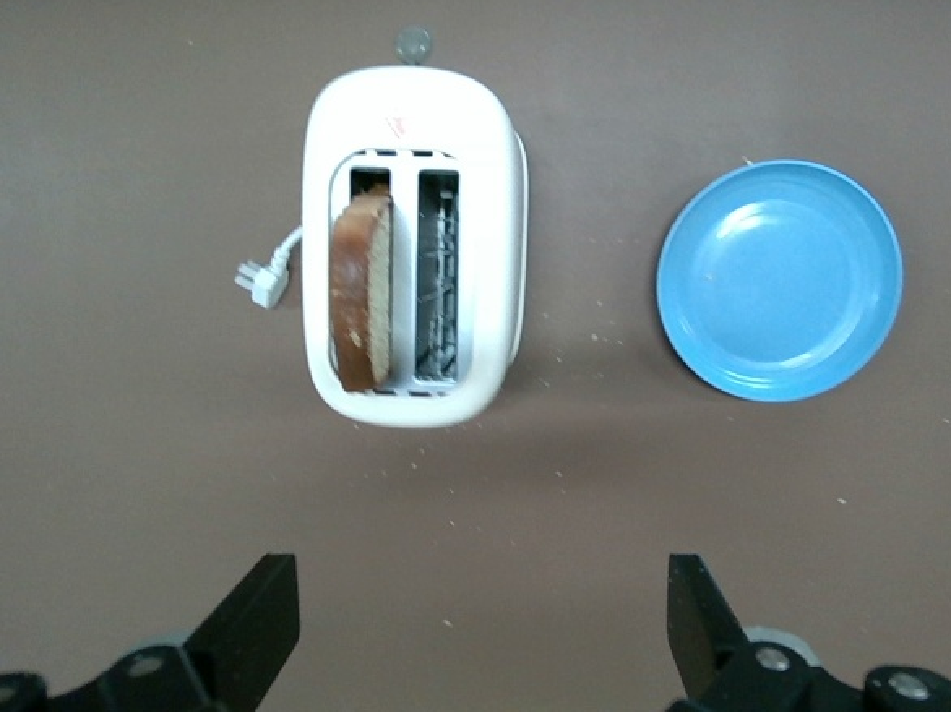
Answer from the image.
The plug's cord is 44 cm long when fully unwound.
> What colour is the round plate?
The plate is blue.
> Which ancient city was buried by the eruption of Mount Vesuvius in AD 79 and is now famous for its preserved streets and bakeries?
Pompeii
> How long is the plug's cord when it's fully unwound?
It is 44 cm long when fully unwound.
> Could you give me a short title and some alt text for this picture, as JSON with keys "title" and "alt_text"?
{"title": "Toast Time for a Robot", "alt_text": "Overhead view of a toaster and a round plate on a crumb-dotted surface, with dark gripper fingers at the bottom edge."}
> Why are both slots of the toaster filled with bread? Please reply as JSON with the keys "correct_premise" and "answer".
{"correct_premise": false, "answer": "Only the left slot holds bread; the right slot is empty."}
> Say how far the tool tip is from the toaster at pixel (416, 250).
The fingertips are 254 mm from the toaster at pixel (416, 250).
